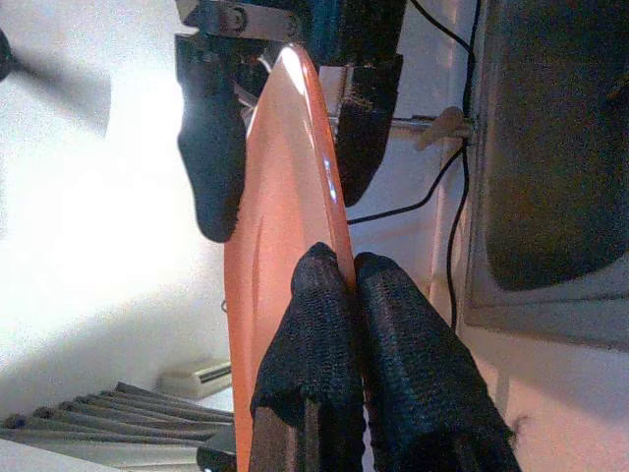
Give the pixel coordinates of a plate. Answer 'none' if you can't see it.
(286, 177)
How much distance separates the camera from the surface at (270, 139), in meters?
0.185
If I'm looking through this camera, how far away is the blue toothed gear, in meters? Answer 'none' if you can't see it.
none
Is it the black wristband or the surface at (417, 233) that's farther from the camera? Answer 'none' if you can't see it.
none
